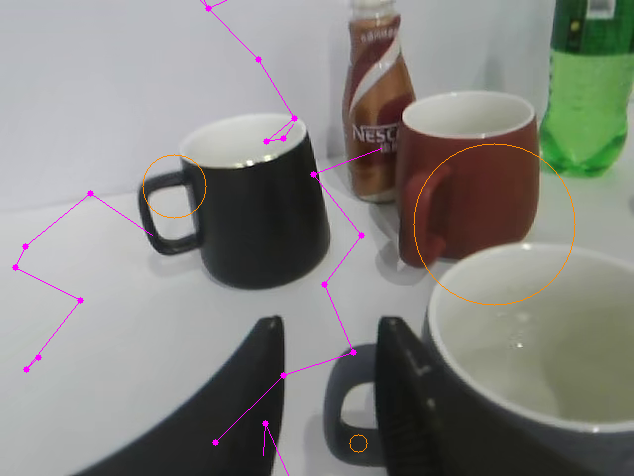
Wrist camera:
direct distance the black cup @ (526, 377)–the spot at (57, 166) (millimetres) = 405
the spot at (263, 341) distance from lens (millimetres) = 101
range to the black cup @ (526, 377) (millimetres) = 209
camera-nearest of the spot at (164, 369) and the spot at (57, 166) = spot at (164, 369)
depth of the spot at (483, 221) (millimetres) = 286
